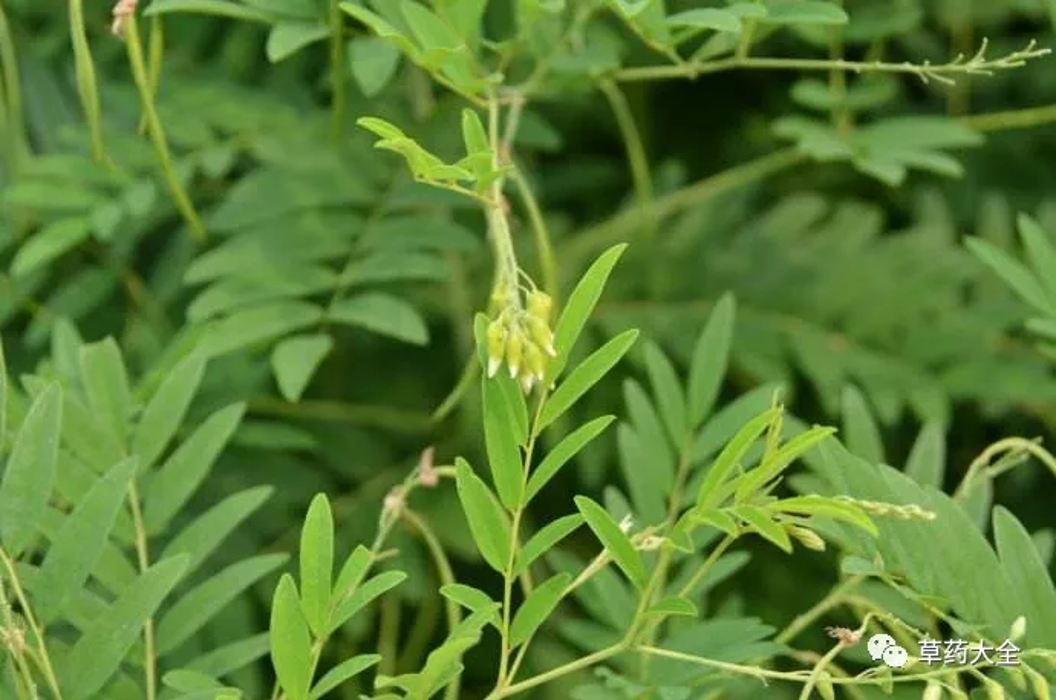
How far away does the flower bud cluster at <522, 339> sit from the point where this was shot? A rough figure will do. Tell me briefly.
Answer:
Somewhere near 21 inches.
Could you estimate how far the curved stem at <159, 132> is from the camera? A rough figure will do. Tell me briefly.
Answer:
Around 26 inches.
